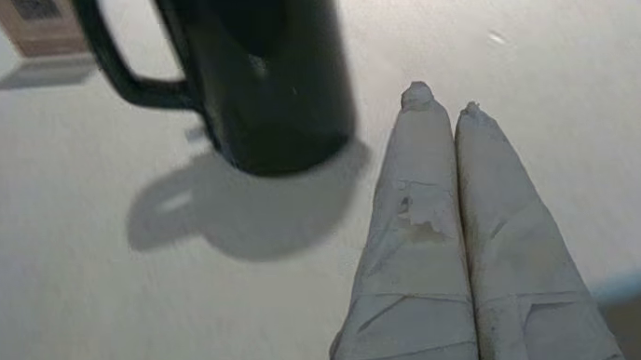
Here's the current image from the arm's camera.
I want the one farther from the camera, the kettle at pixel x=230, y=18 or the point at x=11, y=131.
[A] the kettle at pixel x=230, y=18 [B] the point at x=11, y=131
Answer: [B] the point at x=11, y=131
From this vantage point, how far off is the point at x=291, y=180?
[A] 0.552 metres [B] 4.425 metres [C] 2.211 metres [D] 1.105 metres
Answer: [A] 0.552 metres
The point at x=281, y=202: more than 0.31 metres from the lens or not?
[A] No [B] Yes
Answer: [B] Yes
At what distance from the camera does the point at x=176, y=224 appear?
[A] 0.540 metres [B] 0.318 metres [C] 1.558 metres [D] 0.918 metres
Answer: [A] 0.540 metres
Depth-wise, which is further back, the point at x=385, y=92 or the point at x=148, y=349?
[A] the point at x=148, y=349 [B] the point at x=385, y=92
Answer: [B] the point at x=385, y=92
